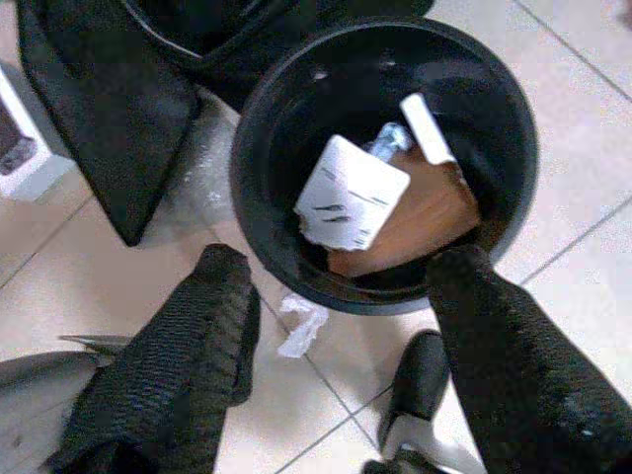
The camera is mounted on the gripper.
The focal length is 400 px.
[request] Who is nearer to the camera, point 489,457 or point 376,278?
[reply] I'd say point 489,457.
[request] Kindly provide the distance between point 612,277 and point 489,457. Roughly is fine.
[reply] About 57 centimeters.
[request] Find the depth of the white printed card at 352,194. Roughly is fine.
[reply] 43 centimeters or so.
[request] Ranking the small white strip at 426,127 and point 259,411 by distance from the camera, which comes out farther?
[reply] Farther: point 259,411
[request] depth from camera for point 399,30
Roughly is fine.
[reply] 33 centimeters or so.
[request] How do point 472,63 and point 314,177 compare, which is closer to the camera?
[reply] Point 472,63, I think.
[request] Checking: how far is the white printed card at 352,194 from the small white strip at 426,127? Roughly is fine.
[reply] Approximately 10 centimeters.
